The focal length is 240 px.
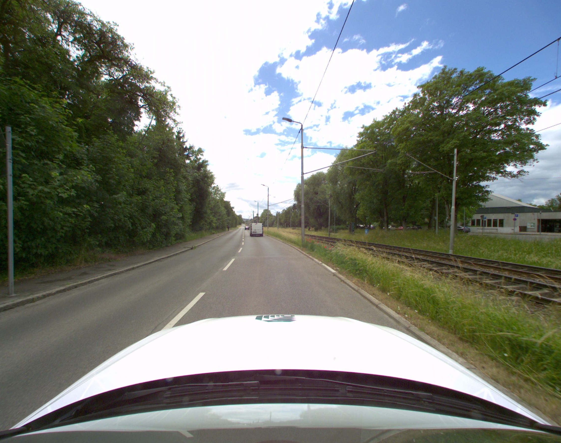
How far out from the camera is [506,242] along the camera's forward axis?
17474 millimetres

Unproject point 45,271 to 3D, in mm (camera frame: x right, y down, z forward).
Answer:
(-7320, 1542, 7154)

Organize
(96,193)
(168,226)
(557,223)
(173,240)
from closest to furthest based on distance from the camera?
1. (96,193)
2. (168,226)
3. (173,240)
4. (557,223)

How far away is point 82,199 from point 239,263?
6.39 metres

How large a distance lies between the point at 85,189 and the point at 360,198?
116 feet

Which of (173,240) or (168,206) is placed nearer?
(168,206)

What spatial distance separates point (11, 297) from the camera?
16.0ft

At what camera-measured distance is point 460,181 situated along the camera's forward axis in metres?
23.2

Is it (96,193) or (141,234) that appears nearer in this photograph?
(96,193)

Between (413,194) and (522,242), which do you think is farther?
(413,194)

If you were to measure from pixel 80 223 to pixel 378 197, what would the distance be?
3203cm

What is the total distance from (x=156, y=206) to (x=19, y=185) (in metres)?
7.00

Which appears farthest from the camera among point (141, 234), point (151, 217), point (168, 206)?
point (168, 206)

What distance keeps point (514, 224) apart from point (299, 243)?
207ft

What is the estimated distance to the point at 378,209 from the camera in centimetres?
3484

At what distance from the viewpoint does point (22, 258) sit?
22.3 ft

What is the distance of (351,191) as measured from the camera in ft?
161

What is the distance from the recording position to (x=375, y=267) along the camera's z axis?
6.26m

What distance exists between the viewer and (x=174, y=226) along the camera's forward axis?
666 inches

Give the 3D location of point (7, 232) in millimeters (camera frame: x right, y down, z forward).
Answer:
(-7110, 274, 5953)

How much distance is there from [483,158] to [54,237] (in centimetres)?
2820

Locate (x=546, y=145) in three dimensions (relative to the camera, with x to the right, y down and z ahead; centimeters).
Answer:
(2072, -584, 1959)

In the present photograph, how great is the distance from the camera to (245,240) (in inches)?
975
